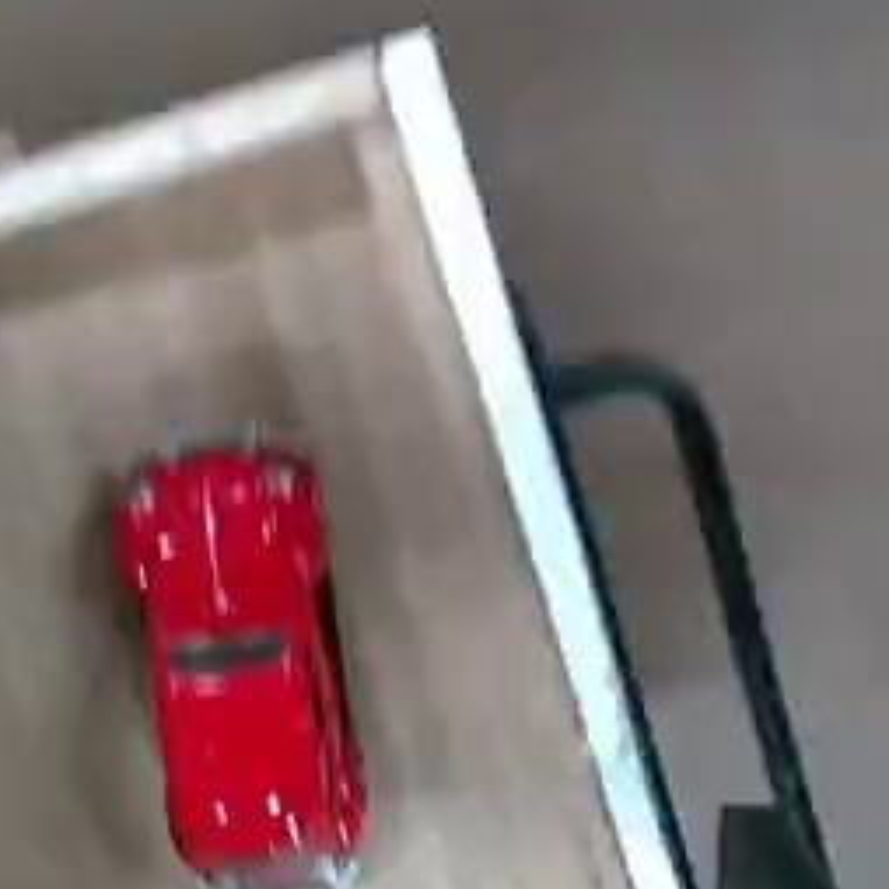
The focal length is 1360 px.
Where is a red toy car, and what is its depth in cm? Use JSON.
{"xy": [225, 558], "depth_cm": 28.9}
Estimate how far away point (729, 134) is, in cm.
41.6
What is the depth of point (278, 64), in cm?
41.3
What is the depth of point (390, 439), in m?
0.313
